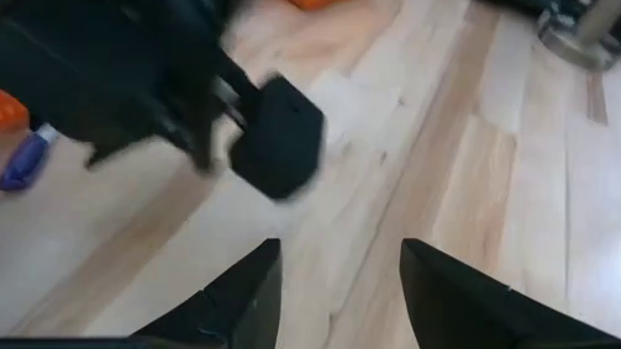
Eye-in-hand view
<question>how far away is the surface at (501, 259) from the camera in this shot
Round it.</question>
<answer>25 cm.</answer>
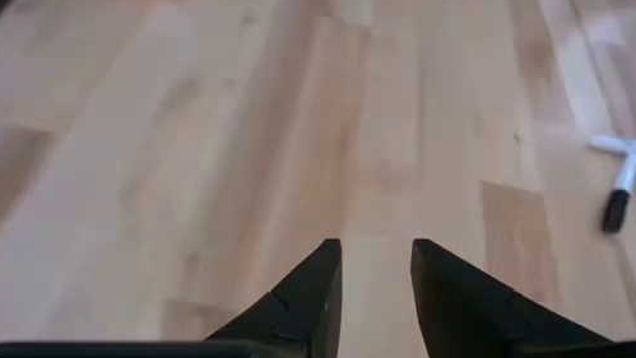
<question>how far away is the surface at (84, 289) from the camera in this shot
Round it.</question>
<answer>21 cm.</answer>
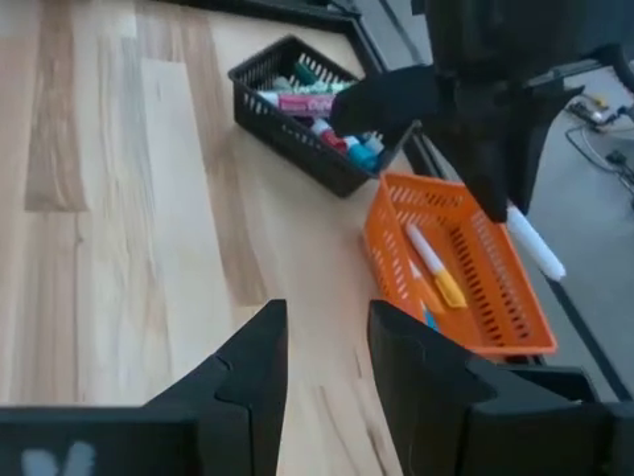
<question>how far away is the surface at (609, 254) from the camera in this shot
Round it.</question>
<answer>210 cm.</answer>
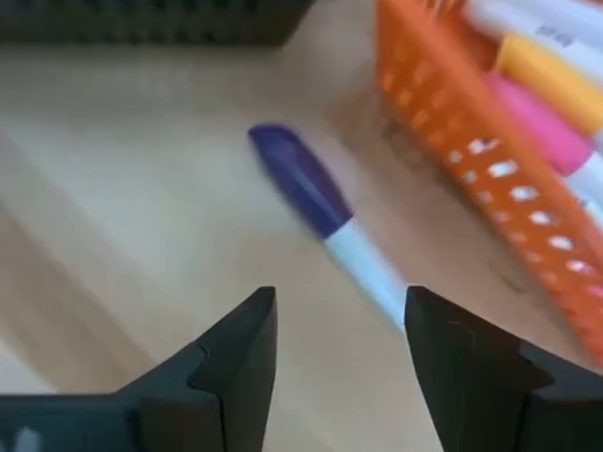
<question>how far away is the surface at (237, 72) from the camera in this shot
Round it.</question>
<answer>13 cm.</answer>
